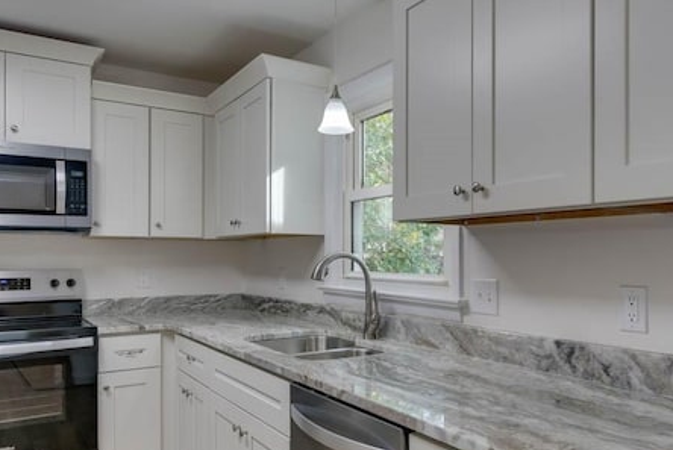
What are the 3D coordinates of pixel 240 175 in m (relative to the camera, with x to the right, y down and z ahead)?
(-0.52, -0.27, 3.07)

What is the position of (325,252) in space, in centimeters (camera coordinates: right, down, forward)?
(-6, 14, 292)

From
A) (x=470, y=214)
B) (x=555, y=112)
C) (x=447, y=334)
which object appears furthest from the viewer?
(x=447, y=334)

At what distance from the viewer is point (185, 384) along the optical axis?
2.78 meters

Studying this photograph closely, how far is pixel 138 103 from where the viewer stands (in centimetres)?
332

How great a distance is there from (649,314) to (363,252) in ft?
5.09

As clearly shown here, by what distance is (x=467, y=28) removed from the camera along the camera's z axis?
1.56 meters

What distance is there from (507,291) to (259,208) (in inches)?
56.6

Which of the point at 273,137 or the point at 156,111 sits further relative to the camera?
the point at 156,111

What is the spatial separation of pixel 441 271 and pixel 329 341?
62 centimetres

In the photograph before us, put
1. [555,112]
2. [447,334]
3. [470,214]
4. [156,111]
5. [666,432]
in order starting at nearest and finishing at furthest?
[666,432]
[555,112]
[470,214]
[447,334]
[156,111]

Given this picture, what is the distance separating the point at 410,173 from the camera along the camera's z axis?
177cm

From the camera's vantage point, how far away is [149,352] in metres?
2.93

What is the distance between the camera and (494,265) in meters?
1.86

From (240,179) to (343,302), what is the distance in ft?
2.97

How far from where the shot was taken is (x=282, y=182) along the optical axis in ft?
9.20

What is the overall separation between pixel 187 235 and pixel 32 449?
1.35 metres

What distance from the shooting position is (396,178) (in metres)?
1.83

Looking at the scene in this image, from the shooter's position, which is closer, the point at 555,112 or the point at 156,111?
the point at 555,112

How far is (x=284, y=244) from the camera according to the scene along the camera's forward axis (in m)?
3.36

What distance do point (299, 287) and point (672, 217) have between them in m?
2.15

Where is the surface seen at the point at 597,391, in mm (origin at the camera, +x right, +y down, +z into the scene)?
(679, 433, 1368)

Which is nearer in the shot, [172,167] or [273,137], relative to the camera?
[273,137]
